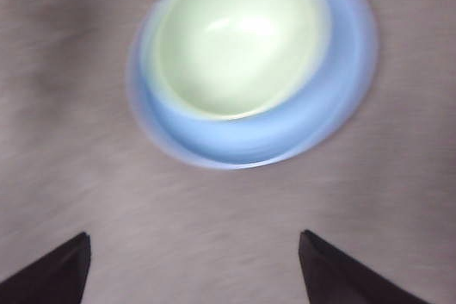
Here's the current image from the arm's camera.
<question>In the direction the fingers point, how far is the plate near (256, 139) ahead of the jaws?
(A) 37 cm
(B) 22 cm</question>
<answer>B</answer>
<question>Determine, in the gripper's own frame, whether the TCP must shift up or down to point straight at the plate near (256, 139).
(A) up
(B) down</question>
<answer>B</answer>
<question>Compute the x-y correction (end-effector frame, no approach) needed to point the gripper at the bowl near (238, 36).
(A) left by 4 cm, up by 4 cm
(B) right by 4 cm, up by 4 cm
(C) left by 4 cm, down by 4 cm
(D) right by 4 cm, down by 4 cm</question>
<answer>B</answer>
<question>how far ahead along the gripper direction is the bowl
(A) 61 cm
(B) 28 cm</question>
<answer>B</answer>
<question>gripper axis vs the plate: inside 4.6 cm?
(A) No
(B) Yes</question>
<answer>A</answer>
